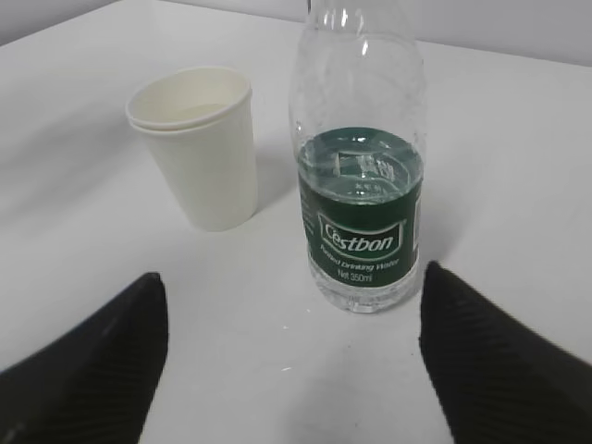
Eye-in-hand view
Find a green label and give the pixel. Not visible? Then just say "skip". -> (363, 210)
Which object lies further away from the lens, the spot at pixel (560, 331) or the spot at pixel (49, 312)? -> The spot at pixel (49, 312)
